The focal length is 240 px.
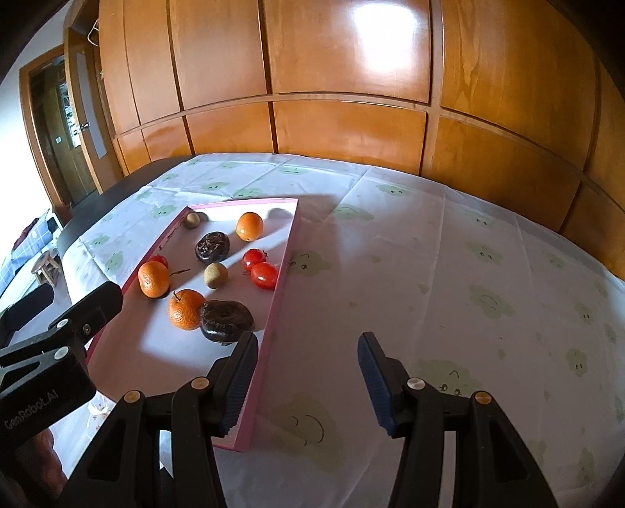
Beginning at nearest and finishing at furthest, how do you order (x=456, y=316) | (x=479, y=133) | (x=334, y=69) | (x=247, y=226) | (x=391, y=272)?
1. (x=456, y=316)
2. (x=391, y=272)
3. (x=247, y=226)
4. (x=479, y=133)
5. (x=334, y=69)

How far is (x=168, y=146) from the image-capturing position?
0.753 m

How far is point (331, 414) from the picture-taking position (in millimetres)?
158

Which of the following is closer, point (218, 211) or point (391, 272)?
point (391, 272)

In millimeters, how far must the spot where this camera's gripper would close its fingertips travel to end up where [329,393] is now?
72

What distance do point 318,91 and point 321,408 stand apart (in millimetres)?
567

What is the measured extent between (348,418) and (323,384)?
34 millimetres

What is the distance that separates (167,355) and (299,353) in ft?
0.421

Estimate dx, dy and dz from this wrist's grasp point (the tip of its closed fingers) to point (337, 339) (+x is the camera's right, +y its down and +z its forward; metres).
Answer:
(0.025, 0.022, 0.075)

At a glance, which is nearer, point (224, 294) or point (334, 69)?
point (224, 294)

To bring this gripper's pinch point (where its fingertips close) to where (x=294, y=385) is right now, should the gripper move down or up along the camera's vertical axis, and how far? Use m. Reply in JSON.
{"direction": "down", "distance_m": 0.053}

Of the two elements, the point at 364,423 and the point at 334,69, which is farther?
the point at 334,69

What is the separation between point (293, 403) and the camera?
0.165 meters

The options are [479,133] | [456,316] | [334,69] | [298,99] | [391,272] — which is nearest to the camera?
[456,316]

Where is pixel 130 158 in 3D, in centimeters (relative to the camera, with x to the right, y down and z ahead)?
(-98.3, -63.7, 94.8)

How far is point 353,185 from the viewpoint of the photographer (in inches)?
15.93

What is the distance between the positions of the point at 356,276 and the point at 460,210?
0.866 feet

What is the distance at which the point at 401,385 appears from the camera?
7.5cm

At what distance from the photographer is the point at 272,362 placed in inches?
7.52

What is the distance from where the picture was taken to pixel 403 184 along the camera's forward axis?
40.9cm

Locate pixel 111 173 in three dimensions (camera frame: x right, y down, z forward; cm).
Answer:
(-196.0, -99.5, 165.3)

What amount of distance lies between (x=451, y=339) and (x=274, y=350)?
0.168 metres

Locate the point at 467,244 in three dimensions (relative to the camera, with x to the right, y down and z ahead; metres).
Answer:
(0.231, -0.041, 0.290)

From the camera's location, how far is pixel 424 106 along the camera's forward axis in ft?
1.143

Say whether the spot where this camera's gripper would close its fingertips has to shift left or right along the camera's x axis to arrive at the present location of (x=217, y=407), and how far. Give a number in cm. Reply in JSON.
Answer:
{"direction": "left", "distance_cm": 3.1}

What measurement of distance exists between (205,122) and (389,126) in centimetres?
56.4

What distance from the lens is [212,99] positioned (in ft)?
1.764
